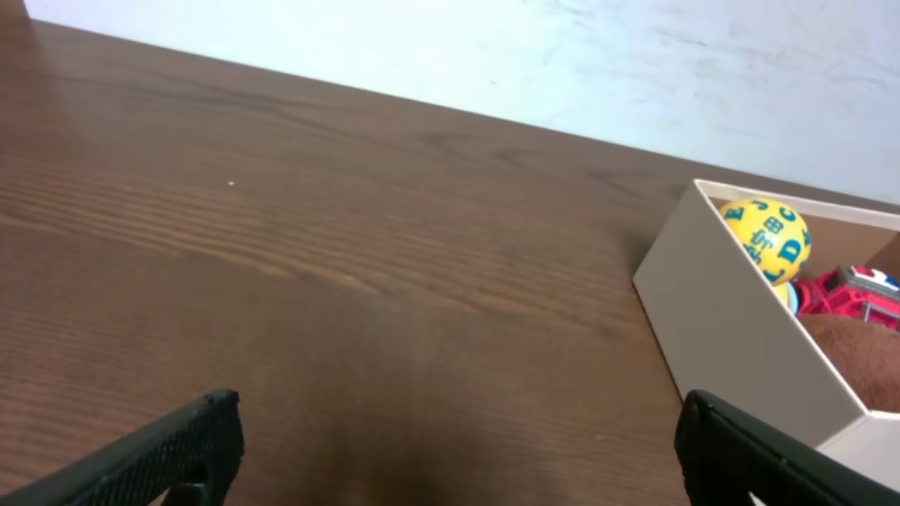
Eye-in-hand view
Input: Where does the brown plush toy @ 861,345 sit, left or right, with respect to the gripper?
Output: Confirmed: right.
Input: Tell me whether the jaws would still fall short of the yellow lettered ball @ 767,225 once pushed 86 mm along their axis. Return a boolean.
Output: true
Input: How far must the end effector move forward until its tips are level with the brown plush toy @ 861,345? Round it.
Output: 13 cm or so.
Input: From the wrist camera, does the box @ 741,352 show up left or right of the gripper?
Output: That's right.
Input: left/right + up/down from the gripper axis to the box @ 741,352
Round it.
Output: The in-plane displacement from the gripper axis to the box @ 741,352 amounts to 16 cm right and 9 cm down.
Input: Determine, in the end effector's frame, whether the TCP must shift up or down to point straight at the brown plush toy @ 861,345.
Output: In gripper coordinates, pointing straight at the brown plush toy @ 861,345 requires the gripper to move down.
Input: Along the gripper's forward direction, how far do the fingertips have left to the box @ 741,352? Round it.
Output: I'd say 13 cm.
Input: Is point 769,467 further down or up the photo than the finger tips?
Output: Point 769,467 is further down in the photo.
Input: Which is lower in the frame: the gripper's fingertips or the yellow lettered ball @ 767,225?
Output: In the frame, the gripper's fingertips appear lower than the yellow lettered ball @ 767,225.
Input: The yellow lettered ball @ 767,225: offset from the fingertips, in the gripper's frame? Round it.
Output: The gripper should go 20 cm right, 4 cm down and 20 cm forward.
